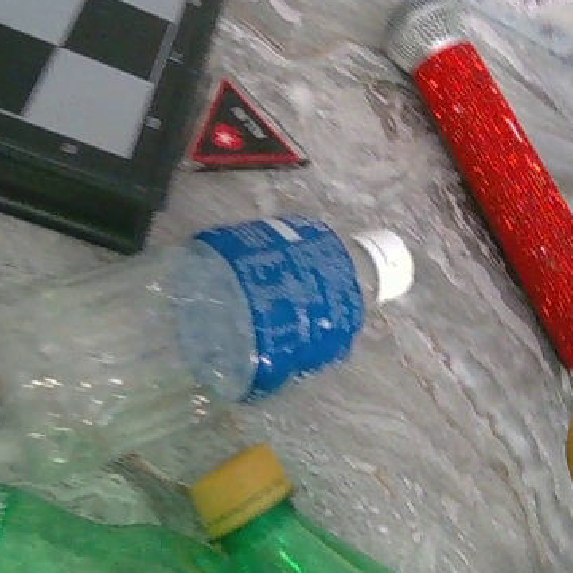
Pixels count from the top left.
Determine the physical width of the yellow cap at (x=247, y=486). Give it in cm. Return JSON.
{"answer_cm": 1.8}
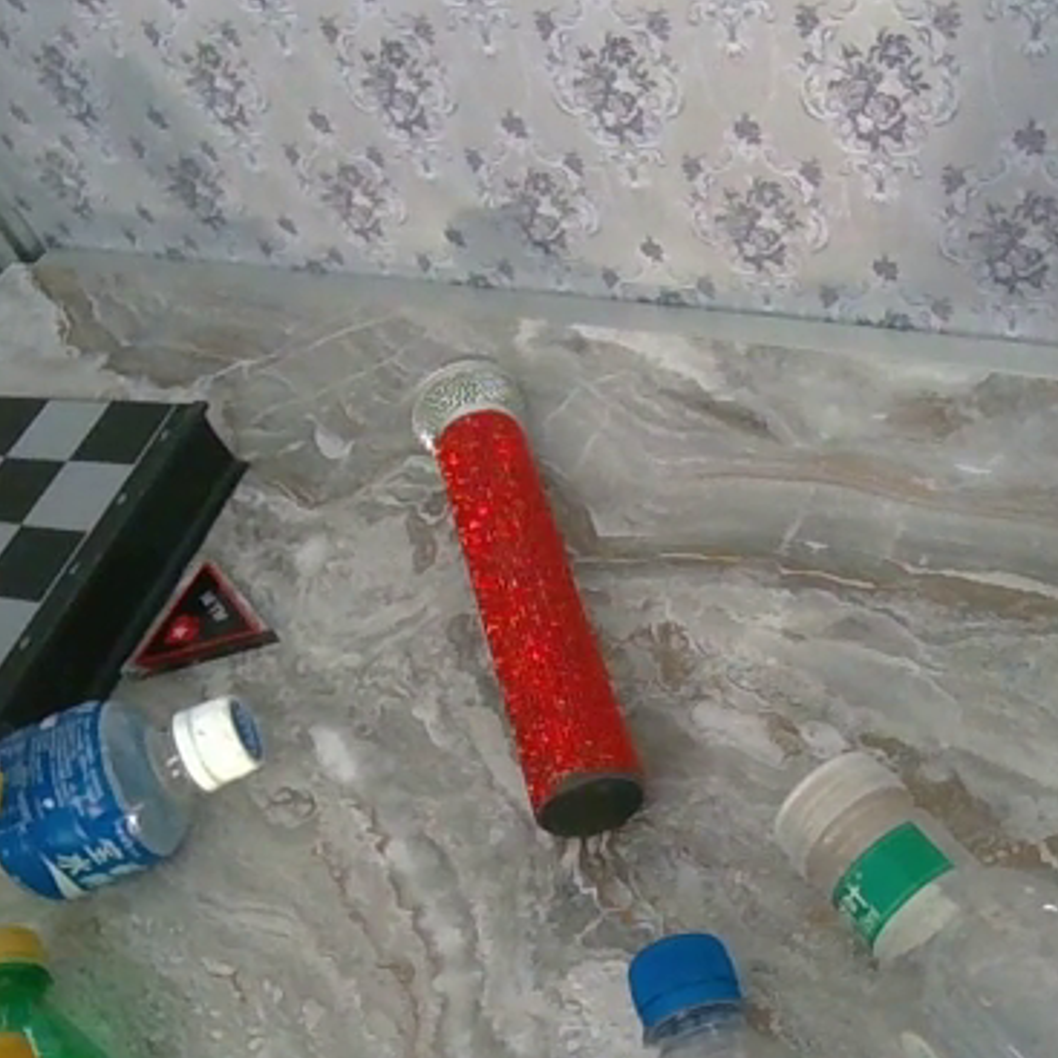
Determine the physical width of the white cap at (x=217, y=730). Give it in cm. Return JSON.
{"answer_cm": 2.9}
